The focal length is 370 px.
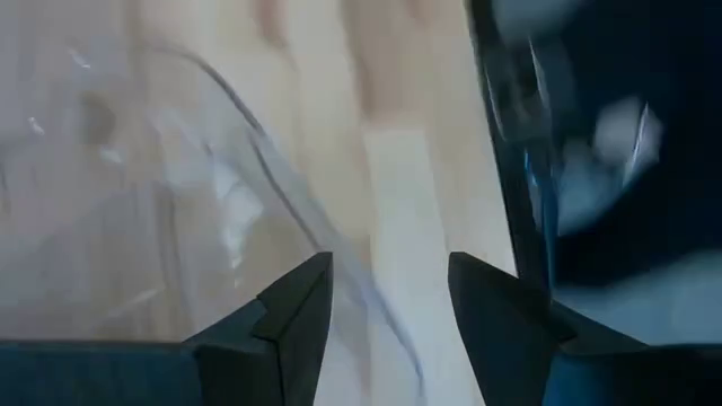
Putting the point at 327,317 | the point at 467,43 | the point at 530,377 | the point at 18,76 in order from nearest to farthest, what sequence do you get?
the point at 530,377 → the point at 327,317 → the point at 18,76 → the point at 467,43

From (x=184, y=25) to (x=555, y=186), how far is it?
0.257 m

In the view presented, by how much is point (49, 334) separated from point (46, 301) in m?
0.017

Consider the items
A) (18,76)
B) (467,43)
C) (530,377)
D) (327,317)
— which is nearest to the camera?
(530,377)

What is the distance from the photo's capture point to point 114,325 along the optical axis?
19.5cm

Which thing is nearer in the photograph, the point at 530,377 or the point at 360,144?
the point at 530,377

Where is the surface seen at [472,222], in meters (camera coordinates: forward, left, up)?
(0.251, -0.074, -0.012)

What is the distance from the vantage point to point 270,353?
5.6 cm

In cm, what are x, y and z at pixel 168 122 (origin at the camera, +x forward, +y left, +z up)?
(21.0, 11.3, 4.8)

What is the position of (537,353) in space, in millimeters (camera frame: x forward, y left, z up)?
(63, -30, -26)

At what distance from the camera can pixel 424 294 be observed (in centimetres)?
23.9

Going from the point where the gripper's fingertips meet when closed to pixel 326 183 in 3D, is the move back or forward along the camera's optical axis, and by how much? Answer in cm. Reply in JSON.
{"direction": "forward", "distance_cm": 12.0}

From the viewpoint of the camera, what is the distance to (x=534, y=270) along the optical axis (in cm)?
25.8

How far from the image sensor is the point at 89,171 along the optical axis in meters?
0.198

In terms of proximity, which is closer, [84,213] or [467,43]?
[84,213]

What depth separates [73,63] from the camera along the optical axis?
20.0cm

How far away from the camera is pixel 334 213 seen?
229mm

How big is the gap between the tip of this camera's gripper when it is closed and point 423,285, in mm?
137

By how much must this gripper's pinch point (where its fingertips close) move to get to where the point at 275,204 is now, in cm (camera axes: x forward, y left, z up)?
(11.1, 6.3, 2.0)

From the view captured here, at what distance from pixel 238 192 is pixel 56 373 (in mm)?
188

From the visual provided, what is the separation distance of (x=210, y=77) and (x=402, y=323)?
0.193 metres

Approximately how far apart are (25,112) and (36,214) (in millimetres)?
55

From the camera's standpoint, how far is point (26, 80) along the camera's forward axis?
0.194 meters

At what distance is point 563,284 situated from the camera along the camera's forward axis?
26.1cm

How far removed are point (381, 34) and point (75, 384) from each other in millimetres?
252

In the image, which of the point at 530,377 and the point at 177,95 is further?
the point at 177,95

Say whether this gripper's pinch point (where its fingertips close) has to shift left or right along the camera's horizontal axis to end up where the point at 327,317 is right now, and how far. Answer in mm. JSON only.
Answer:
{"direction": "left", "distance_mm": 20}
